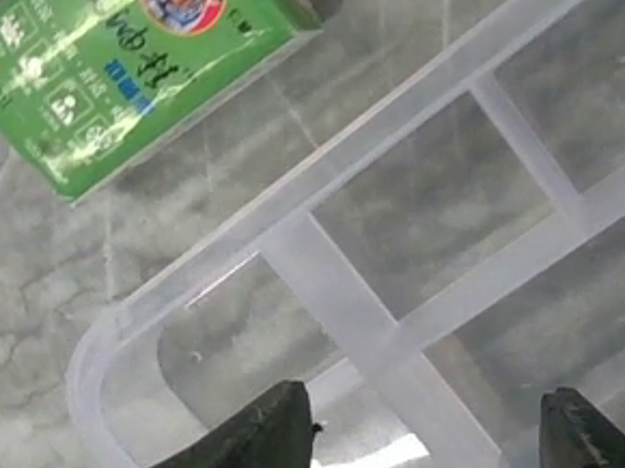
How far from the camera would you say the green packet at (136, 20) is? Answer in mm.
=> Around 150 mm
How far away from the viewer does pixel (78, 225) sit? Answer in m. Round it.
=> Around 0.19 m
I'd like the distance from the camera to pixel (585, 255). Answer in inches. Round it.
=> Around 6 in
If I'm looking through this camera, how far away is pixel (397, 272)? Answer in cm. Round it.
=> Around 17 cm
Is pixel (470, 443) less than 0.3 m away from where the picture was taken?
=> Yes
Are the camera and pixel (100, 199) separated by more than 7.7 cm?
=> Yes
